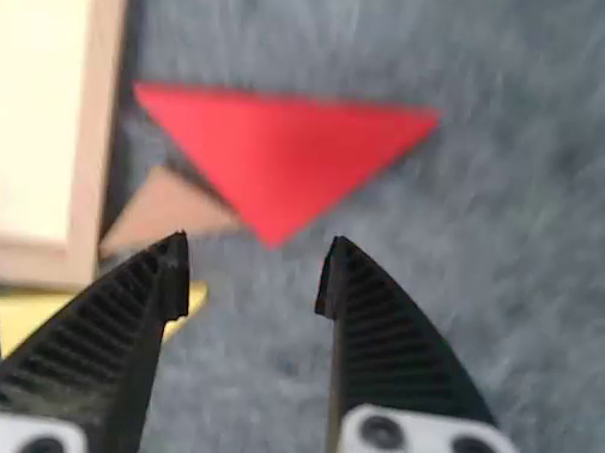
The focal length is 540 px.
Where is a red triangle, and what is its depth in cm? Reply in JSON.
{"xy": [282, 158], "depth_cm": 17.0}
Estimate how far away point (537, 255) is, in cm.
18.4
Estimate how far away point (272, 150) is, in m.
0.170
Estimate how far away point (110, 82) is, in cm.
16.1
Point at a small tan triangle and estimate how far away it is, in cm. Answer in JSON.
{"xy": [167, 206], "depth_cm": 16.9}
